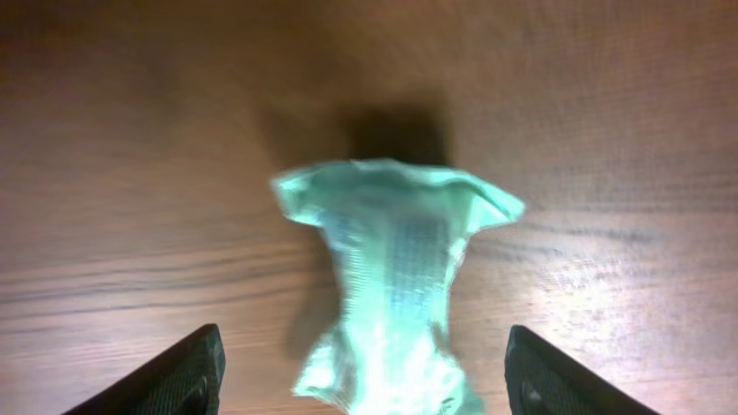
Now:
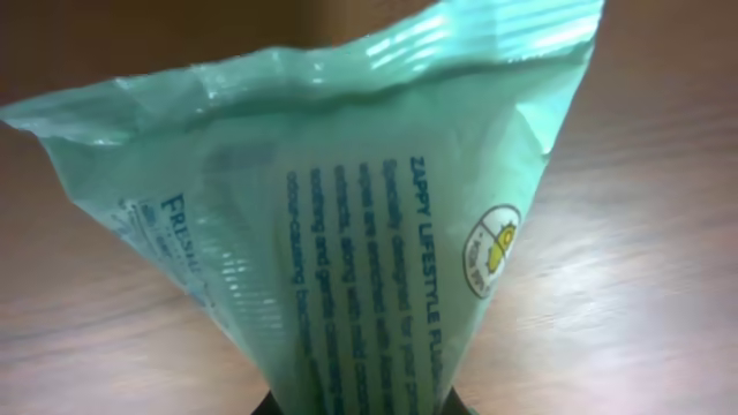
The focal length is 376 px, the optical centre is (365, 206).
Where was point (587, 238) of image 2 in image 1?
[619, 265]
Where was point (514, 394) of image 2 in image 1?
hidden
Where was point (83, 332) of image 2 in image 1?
[180, 289]
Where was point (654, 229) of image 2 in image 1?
[678, 265]
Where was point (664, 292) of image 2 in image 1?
[680, 320]
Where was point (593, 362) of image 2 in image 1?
[608, 373]
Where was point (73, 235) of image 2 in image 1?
[190, 208]
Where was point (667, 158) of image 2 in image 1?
[697, 207]
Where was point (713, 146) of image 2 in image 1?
out of view
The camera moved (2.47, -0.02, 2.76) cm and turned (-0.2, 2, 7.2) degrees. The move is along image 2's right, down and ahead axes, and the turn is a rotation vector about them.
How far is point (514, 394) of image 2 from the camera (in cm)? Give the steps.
Match in image 1: hidden, so can't triangulate
Estimated depth ~ 16.0 cm
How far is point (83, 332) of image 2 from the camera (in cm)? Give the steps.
Match in image 1: (180, 289)
Lens distortion: small
With the camera's turn undone = (180, 289) rotated by (0.2, -2, -7.2) degrees = (176, 313)
Shift in x = 176 - 83 = 93 px
Pixels from centre = 176 - 365 = -189 px
Depth = (focal length * move right - pixels from centre * move ahead) / shift = (376 * 2.47 - (-189) * 2.76) / 93 = (928.72 - (-521.64)) / 93 = 1450.36 / 93 = 15.6 cm
